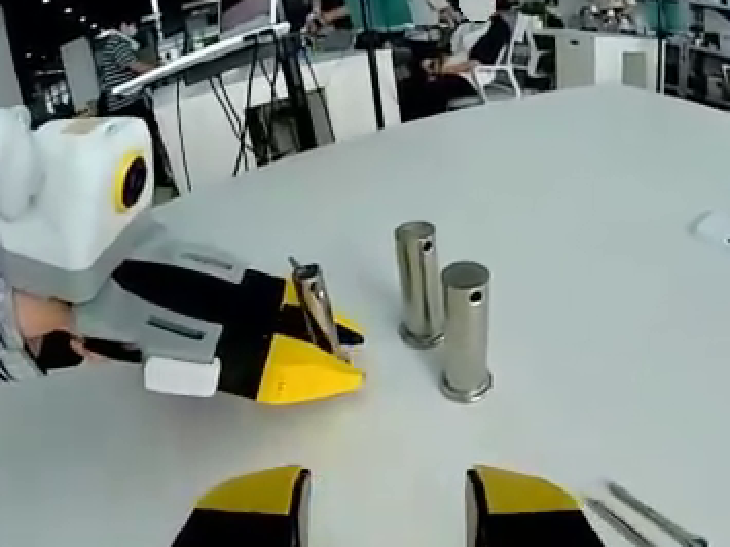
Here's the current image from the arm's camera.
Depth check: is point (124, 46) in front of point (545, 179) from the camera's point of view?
nope
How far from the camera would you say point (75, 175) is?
0.133 meters
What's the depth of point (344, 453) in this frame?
0.181 meters
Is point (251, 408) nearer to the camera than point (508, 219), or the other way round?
point (251, 408)
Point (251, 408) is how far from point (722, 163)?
0.575 meters
